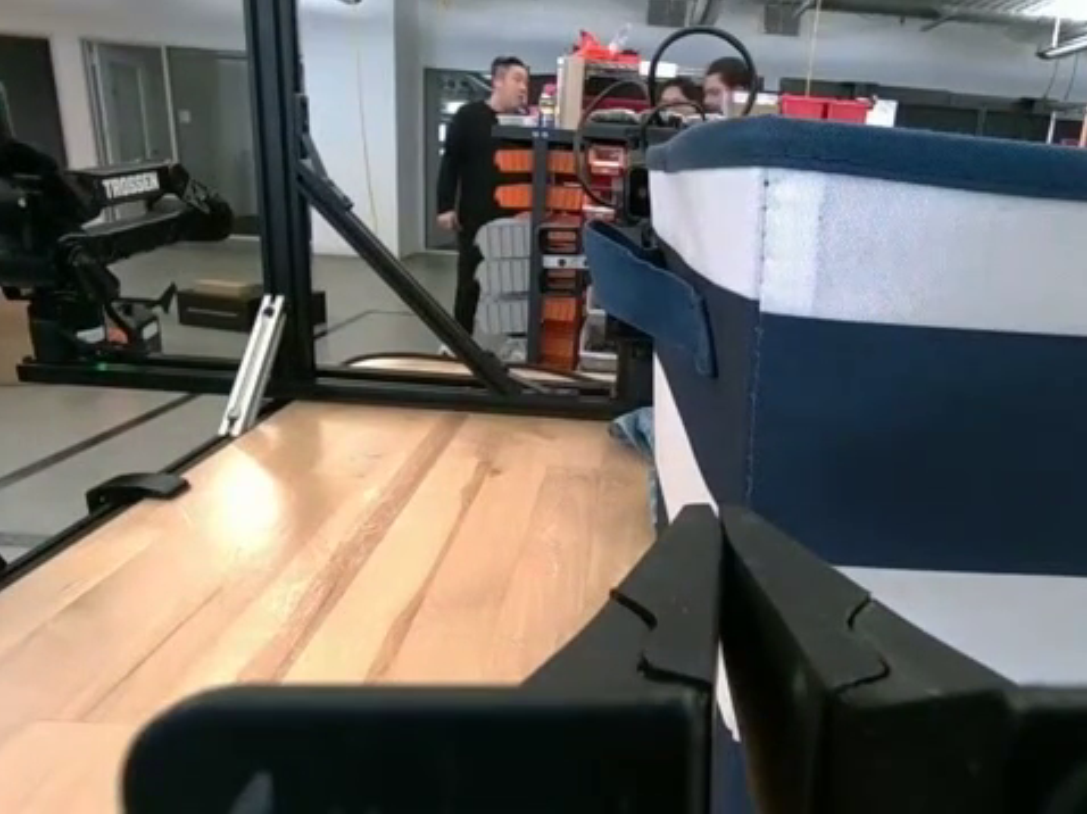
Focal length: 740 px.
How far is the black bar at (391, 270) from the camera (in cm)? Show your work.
True span ≈ 29.4 cm
Edge pixels: (298, 171), (510, 395)
Span in pixels = √((510 − 298)² + (395 − 171)²) = 308 px
Depth = focal length × true span ÷ span in pixels = 740 × 29.4 ÷ 308 = 70.6 cm
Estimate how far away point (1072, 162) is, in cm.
16.5
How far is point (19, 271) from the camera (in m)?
0.721
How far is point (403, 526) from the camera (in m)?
0.525
